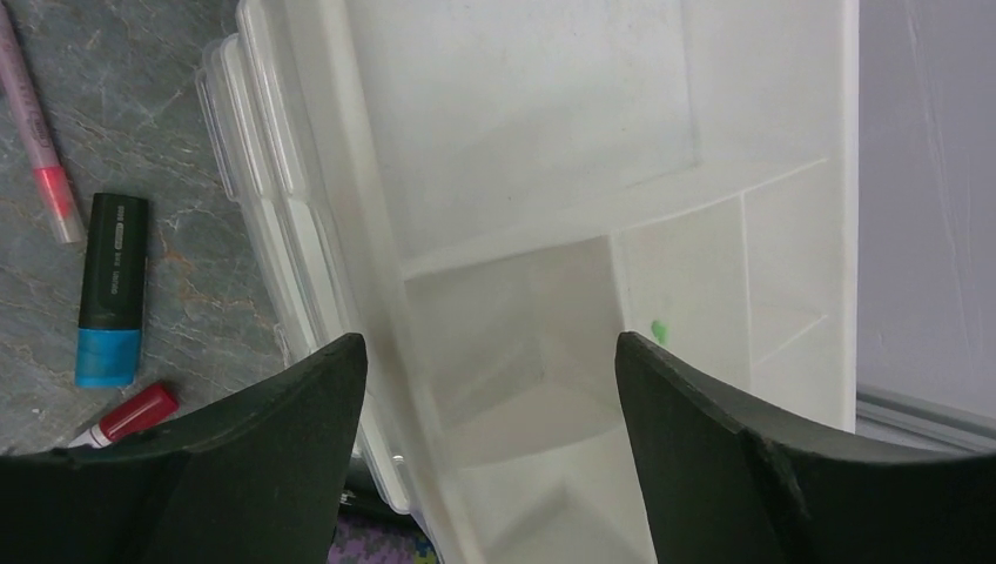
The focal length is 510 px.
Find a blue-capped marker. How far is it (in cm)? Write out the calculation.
Location: (108, 347)
Endpoints: (105, 386), (119, 195)
Apparent size = √((119 - 105)² + (386 - 195)²) = 192 px
Actual size ≈ 10.4 cm
Distance from the camera = focal length · actual size / apparent size = 510 · 10.4 / 192 = 27.6 cm
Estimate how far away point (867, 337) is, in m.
0.45
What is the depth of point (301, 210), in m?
0.20
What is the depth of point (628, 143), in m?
0.21
